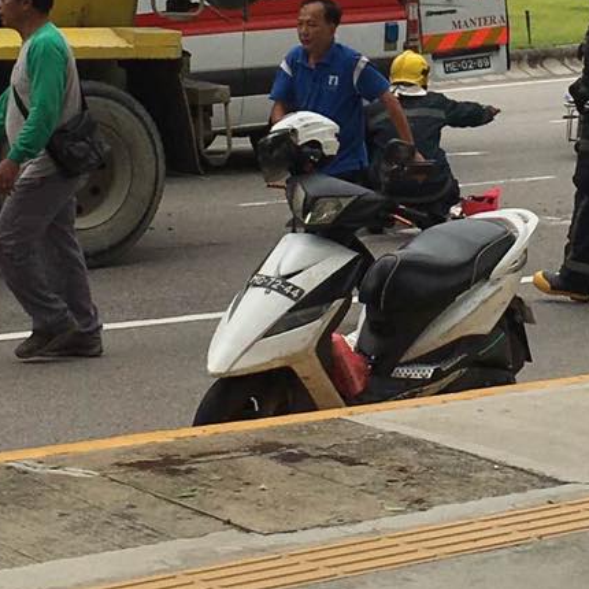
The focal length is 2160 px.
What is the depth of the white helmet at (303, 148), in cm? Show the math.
Opposite edges: (257, 147), (339, 147)
Actual size: about 27.3 cm
Apparent size = 339 - 257 = 82 px
Depth = focal length * actual size / apparent size = 2160 * 27.3 / 82 = 719.1 cm
